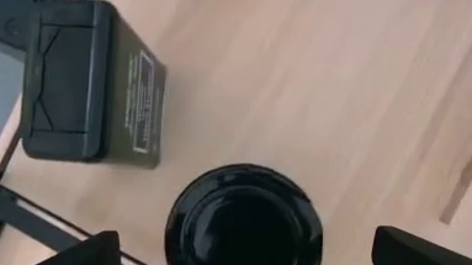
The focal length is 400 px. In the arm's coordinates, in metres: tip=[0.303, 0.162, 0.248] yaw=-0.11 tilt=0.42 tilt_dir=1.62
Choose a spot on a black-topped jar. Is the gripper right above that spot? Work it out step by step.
Black-topped jar: pixel (243, 229)
Going straight down, the gripper lands at: (254, 245)
Gap right in the picture ≈ -0.004 m
Gap up in the picture ≈ 0.005 m
Picture right, in the arm's axes = (cos(yaw), sin(yaw)) = (cos(-0.11), sin(-0.11)) = (0.994, -0.110)
Picture up, in the arm's axes = (-sin(yaw), cos(yaw)) = (0.110, 0.994)
Move = gap right * picture right + gap up * picture up = -0.004 * (0.994, -0.110) + 0.005 * (0.110, 0.994) = (-0.003, 0.005) m
New position = tip + move = (0.303, 0.162) + (-0.003, 0.005) = (0.300, 0.167) m
Distance to move = sqrt((-0.003)^2 + 0.005^2) = 0.006 m
Lined up (within 0.02 m)? 0.006 < 0.02, so yes
